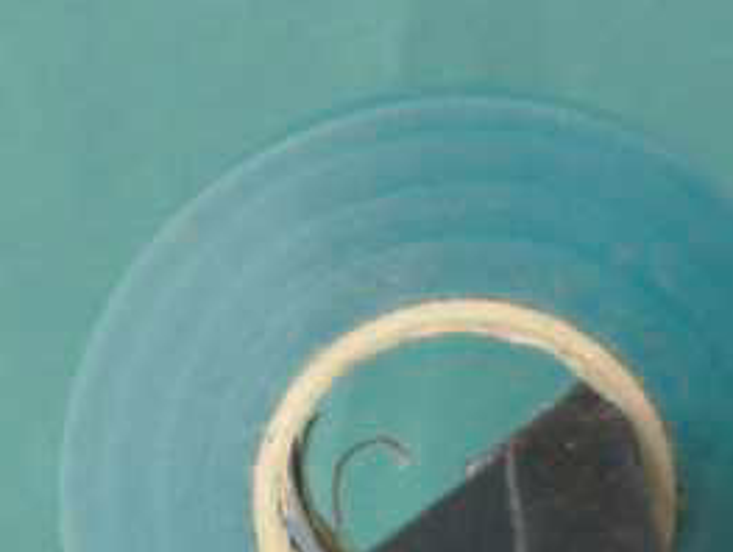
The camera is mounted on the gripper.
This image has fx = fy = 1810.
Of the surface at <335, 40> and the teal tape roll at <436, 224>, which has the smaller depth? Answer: teal tape roll at <436, 224>
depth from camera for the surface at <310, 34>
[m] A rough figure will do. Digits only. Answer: 0.24
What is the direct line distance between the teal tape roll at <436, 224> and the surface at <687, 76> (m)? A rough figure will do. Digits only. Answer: 0.10
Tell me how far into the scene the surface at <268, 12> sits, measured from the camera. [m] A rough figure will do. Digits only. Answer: 0.24
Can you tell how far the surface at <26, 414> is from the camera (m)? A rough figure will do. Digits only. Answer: 0.23
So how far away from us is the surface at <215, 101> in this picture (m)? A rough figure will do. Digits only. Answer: 0.24
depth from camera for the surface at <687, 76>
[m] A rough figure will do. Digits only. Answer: 0.24
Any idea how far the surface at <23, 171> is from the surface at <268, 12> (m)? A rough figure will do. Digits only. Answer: 0.04
